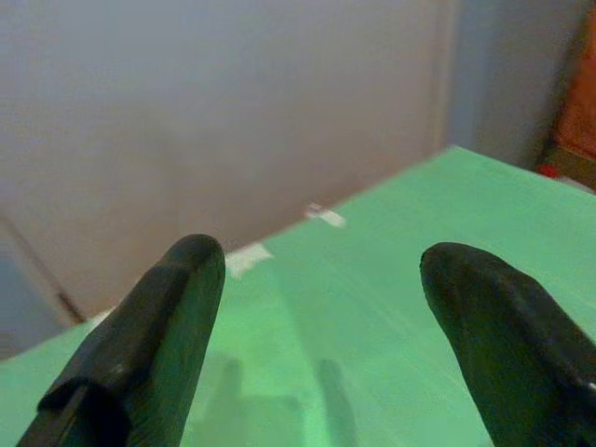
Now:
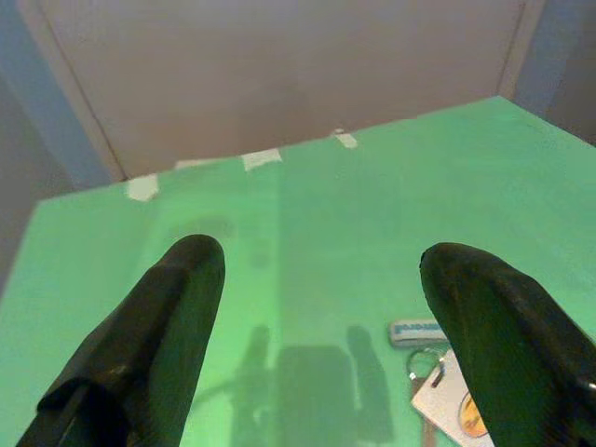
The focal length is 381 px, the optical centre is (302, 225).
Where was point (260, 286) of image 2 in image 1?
[309, 429]
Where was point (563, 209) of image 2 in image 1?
[573, 253]
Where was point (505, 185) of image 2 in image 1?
[508, 239]
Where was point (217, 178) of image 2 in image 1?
hidden
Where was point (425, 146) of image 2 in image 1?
[414, 211]
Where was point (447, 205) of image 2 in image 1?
hidden
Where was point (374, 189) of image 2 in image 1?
[385, 270]
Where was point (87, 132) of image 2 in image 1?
[5, 254]
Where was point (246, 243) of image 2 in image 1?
[270, 372]
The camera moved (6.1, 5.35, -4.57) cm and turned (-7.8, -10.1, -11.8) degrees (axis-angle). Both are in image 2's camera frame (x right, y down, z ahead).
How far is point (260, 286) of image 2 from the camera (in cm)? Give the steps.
Match in image 1: (309, 429)
Lens distortion: small
Without the rotation = (309, 429) rotated by (7.8, 10.1, 11.8) degrees = (339, 372)
Disparity in y = 372 - 286 = 86 px
Pixels from centre = 372 - 225 = 147 px
Depth = (focal length * move down - pixels from centre * move ahead) / disparity = (381 * 5.35 - 147 * (-4.57)) / 86 = (2038.35 - (-671.79)) / 86 = 2710.14 / 86 = 31.5 cm
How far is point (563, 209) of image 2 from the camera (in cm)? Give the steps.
Match in image 1: (573, 253)
Lens distortion: small
Without the rotation = (573, 253) rotated by (7.8, 10.1, 11.8) degrees = (677, 272)
Disparity in x = 677 - 563 = 114 px
Pixels from centre = 677 - 302 = 375 px
Depth = (focal length * move right - pixels from centre * move ahead) / disparity = (381 * 6.1 - 375 * (-4.57)) / 114 = (2324.1 - (-1713.75)) / 114 = 4037.85 / 114 = 35.4 cm
